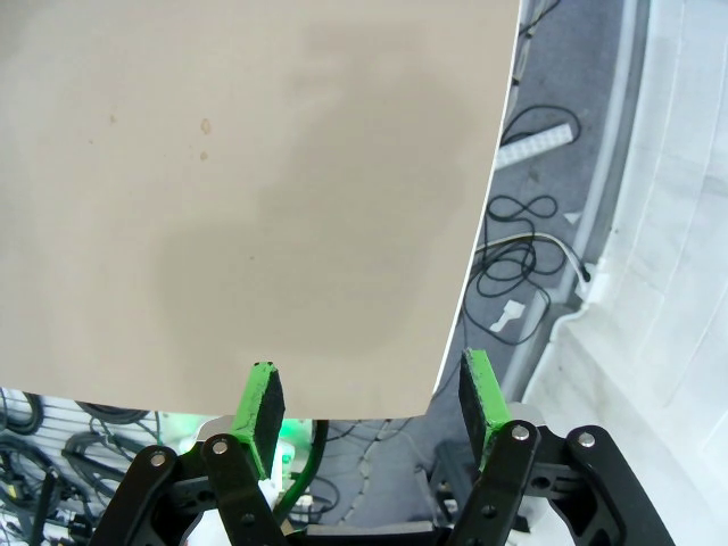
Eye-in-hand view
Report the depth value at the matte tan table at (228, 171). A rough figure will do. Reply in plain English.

Maybe 0.29 m.

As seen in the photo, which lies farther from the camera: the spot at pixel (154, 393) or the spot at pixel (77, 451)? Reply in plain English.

I think the spot at pixel (77, 451).

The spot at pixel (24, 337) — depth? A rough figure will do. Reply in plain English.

About 0.32 m from the camera.

